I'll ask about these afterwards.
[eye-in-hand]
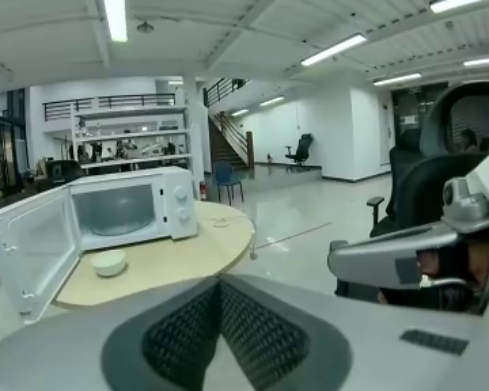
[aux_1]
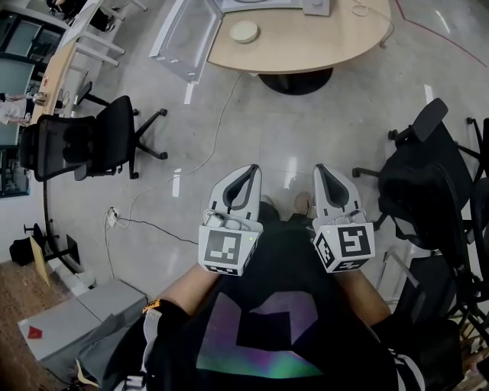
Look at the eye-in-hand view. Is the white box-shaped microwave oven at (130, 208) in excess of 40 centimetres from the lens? Yep.
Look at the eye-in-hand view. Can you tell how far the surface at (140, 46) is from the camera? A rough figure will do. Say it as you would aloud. Two hundred fifty-six centimetres.
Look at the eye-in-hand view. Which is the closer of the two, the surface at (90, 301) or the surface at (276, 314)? The surface at (276, 314).
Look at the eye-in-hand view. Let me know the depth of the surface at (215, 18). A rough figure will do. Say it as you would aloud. Two hundred twenty centimetres.
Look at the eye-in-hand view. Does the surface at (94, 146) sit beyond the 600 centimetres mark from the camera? Nope.
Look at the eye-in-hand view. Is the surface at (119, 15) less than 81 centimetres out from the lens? Nope.
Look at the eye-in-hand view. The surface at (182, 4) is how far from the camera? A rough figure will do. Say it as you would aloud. One hundred eighty-one centimetres.
